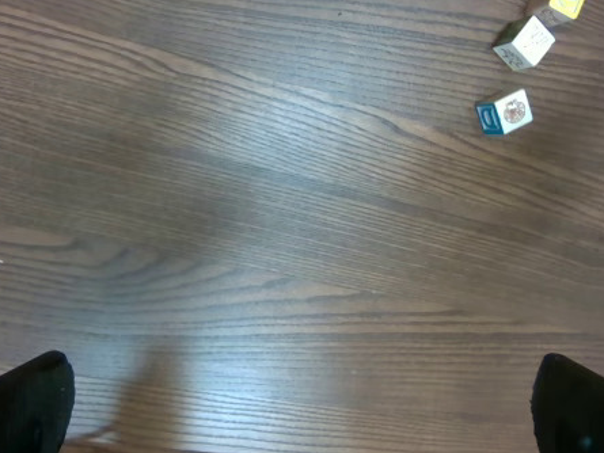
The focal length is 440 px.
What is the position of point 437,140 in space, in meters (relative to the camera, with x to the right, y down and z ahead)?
(0.123, -0.079, 0.401)

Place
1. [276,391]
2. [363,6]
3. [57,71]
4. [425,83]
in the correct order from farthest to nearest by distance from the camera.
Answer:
[276,391] → [425,83] → [363,6] → [57,71]

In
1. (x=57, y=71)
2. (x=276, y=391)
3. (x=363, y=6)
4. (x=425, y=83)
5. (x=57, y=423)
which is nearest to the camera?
(x=57, y=423)

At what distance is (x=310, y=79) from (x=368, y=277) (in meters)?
0.19

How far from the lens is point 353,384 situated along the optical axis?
1.427ft

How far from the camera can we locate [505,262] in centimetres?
44.2

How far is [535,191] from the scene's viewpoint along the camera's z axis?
432mm

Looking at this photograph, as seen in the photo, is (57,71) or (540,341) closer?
(57,71)

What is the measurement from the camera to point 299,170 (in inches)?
15.02

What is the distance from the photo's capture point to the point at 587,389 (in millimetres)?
78

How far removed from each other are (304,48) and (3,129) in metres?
0.24

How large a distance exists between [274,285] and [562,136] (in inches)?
12.29

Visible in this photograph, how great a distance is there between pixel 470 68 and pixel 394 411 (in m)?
0.34

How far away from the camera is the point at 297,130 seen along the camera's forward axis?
0.38 metres

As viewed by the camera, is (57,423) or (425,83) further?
(425,83)

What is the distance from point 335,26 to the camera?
36.4 cm

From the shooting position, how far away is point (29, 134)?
33.4cm

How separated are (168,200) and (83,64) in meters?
0.12

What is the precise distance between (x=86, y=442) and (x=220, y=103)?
32.2cm

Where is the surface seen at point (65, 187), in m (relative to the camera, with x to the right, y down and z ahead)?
(-0.188, -0.031, 0.347)

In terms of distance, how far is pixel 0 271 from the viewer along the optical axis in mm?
349

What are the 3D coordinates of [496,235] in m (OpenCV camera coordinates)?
(0.190, 0.009, 0.433)
